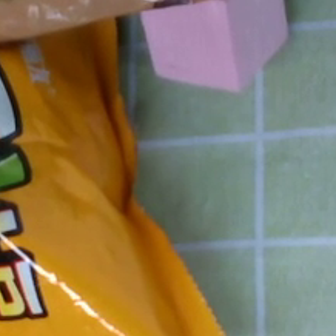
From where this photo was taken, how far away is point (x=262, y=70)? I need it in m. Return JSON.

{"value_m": 0.351}

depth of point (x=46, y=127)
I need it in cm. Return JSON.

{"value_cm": 30.5}

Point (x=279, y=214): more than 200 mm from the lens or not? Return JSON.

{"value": true}

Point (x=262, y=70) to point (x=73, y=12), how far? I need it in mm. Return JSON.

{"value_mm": 81}

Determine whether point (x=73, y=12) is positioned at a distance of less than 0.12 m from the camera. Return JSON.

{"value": false}

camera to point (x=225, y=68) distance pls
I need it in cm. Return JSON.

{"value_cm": 32.4}

